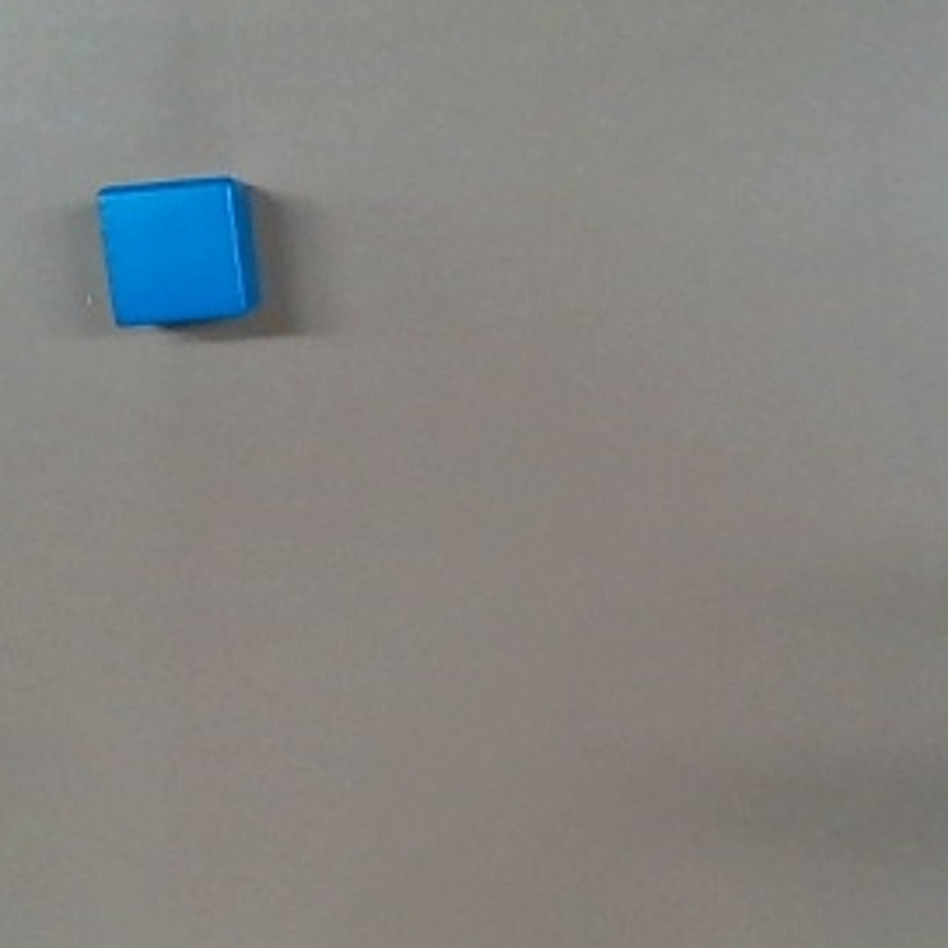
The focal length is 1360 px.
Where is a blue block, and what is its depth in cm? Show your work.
Location: (180, 239)
Endpoints: (171, 179), (188, 325)
Span in pixels = sqrt((188 - 171)^2 + (325 - 179)^2) = 147 px
Real span: about 5.1 cm
Distance = focal length * real span / span in pixels = 1360 * 5.1 / 147 = 47.2 cm
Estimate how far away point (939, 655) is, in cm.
57.9
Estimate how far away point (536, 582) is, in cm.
57.4
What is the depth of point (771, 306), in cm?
54.0
